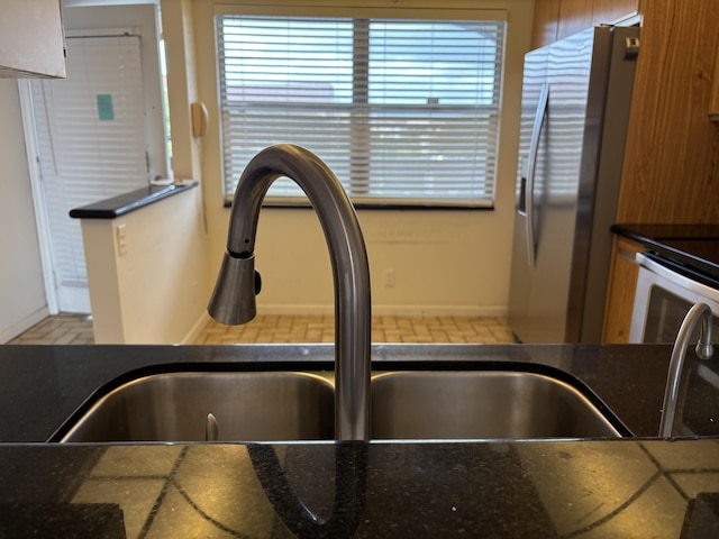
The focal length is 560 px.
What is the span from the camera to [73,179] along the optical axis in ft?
12.0

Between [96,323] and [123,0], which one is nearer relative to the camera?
[96,323]

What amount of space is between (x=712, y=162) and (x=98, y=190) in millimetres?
3473

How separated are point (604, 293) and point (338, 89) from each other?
214 centimetres

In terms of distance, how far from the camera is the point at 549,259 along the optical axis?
9.57 feet

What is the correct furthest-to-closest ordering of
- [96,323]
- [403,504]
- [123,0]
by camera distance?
[123,0] → [96,323] → [403,504]

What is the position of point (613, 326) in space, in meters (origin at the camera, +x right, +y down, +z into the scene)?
(1.16, 0.26, 2.56)

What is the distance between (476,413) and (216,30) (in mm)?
3358

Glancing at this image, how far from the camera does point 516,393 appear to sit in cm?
101

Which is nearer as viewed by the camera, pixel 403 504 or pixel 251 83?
pixel 403 504

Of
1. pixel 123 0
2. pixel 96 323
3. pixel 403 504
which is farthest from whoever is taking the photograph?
pixel 123 0

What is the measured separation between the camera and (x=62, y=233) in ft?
12.4

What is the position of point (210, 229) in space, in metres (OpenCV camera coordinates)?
(-1.04, -0.28, 3.92)

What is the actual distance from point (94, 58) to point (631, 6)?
117 inches

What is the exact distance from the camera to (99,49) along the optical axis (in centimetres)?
343

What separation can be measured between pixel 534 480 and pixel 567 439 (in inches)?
4.0

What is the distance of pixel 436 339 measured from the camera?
3604 millimetres

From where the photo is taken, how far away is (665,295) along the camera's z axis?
6.89ft

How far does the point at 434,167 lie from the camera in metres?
3.88

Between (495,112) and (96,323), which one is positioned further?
(495,112)

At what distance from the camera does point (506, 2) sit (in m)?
3.60

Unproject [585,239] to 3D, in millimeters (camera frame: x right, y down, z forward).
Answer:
(1035, -136, 2574)

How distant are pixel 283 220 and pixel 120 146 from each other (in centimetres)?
113
